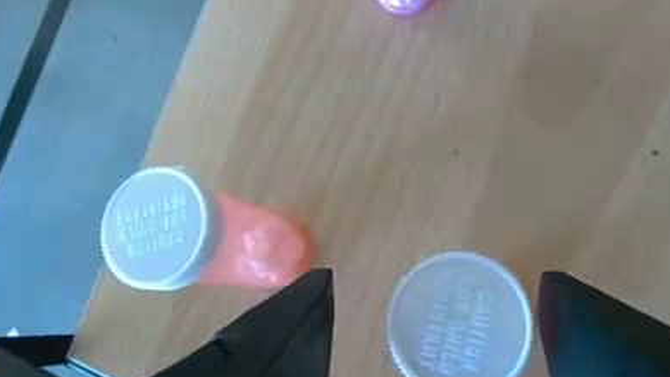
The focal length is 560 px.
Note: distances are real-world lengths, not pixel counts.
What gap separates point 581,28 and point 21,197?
1.660 m

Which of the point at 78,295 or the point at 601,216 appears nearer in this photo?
the point at 601,216

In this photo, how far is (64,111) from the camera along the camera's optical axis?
156.0 centimetres

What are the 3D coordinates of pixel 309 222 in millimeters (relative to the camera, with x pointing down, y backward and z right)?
(11, -179, -8)

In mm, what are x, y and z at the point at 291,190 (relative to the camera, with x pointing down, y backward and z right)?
(1, -184, -13)

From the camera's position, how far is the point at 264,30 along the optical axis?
0.653ft

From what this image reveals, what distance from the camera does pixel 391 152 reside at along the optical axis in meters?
0.174

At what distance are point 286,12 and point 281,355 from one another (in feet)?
0.496

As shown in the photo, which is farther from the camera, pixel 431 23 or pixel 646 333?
pixel 431 23

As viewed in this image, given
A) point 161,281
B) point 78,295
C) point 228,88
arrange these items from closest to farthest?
point 161,281 < point 228,88 < point 78,295

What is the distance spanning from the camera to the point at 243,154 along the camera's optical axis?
0.192m

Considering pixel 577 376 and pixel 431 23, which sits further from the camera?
pixel 431 23

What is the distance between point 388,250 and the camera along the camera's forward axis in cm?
16.9

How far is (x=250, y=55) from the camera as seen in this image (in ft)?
0.653

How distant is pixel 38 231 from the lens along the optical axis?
4.988 ft

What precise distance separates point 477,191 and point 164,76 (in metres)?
1.409

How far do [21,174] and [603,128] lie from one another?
1.682m

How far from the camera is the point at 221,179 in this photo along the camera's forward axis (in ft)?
0.634

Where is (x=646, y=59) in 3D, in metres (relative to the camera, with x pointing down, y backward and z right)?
(-0.037, -0.152, 0.090)

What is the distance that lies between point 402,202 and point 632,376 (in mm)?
105

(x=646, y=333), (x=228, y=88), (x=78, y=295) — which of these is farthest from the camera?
(x=78, y=295)

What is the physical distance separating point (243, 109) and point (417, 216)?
72mm

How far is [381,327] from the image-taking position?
0.165 metres
